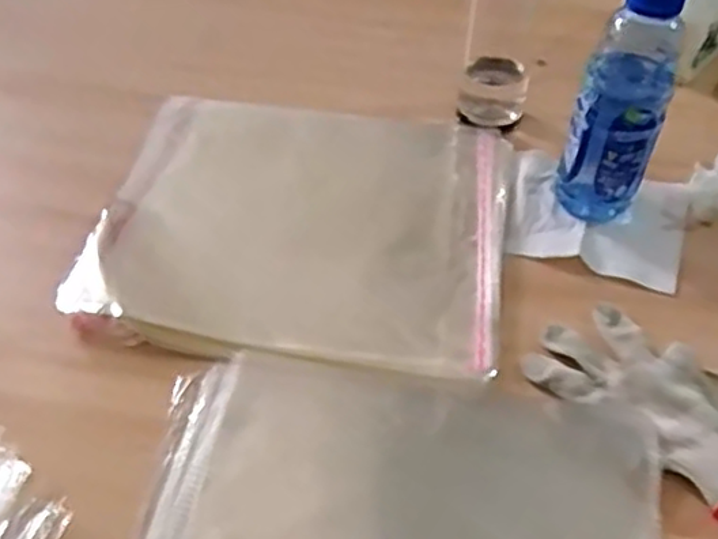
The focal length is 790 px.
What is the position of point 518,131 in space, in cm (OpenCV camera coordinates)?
(15.6, -13.5, 78.7)

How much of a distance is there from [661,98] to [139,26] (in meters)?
0.535

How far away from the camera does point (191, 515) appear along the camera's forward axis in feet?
1.634

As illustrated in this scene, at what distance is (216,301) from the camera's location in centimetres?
62.8

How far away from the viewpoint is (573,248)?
66.5 centimetres

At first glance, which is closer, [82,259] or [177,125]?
[82,259]

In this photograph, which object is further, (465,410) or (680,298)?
(680,298)

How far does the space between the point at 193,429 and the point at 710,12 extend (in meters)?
0.655

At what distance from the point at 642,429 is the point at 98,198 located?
1.661ft

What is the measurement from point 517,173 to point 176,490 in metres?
0.425

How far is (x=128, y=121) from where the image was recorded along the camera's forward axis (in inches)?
31.13

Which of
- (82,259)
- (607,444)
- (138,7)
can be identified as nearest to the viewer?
(607,444)

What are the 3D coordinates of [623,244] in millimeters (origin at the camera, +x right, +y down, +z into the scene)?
(223, -21, 681)

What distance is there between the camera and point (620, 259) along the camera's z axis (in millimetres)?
666

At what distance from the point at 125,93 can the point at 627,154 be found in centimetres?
49.0

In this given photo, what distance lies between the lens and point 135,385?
0.571 m

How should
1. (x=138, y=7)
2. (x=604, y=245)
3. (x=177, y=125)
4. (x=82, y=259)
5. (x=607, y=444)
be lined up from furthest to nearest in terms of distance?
(x=138, y=7) → (x=177, y=125) → (x=604, y=245) → (x=82, y=259) → (x=607, y=444)

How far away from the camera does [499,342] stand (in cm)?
60.1

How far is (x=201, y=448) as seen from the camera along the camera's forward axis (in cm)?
53.2

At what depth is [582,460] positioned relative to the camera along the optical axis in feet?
1.785

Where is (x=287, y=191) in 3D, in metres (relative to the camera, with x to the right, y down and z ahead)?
(-0.065, -0.071, 0.717)

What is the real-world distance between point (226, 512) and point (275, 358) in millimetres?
128
